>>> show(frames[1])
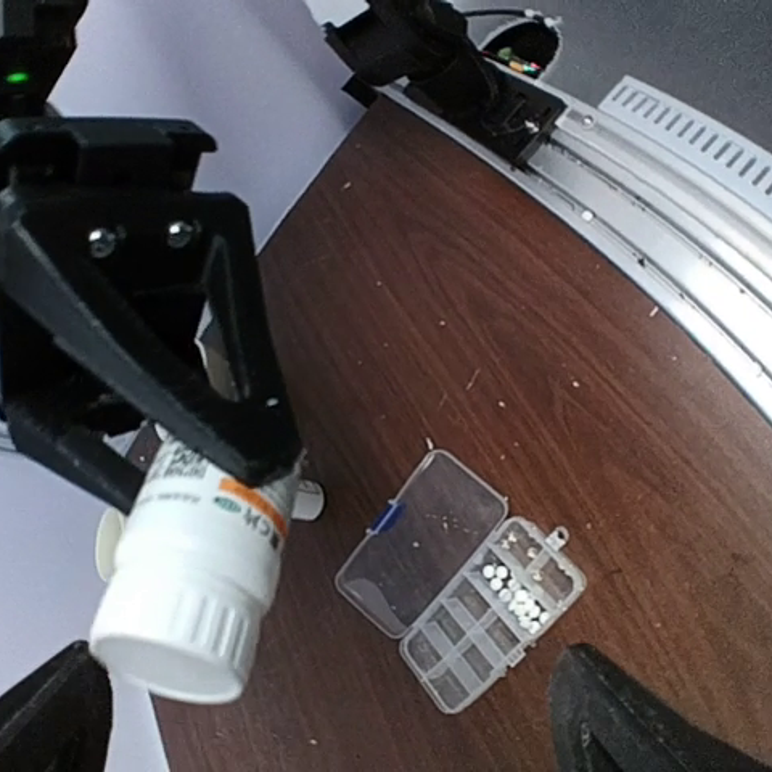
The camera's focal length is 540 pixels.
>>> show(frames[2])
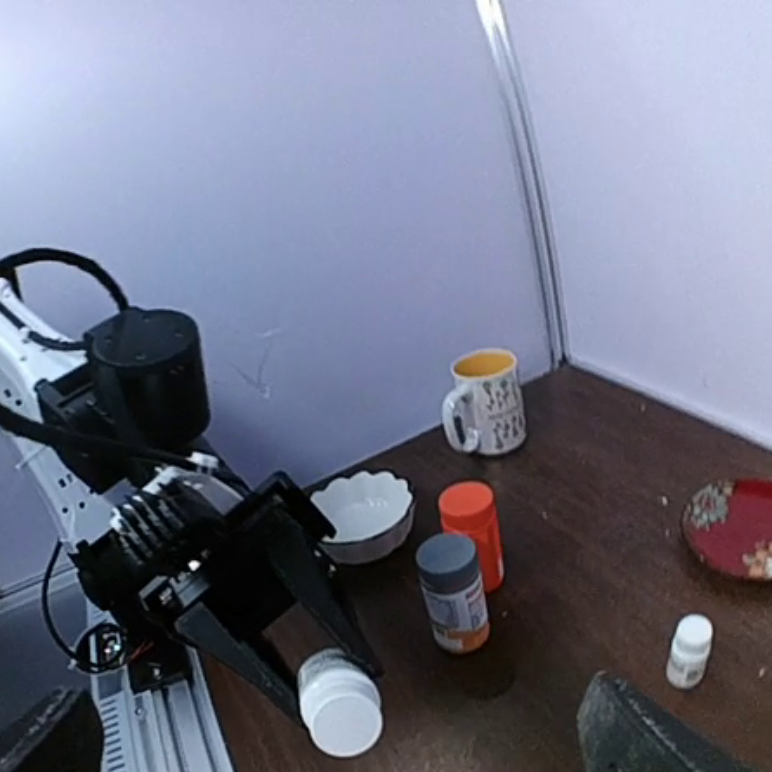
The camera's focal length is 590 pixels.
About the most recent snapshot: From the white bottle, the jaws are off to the left as seen in the photo.
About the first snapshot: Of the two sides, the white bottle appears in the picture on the left.
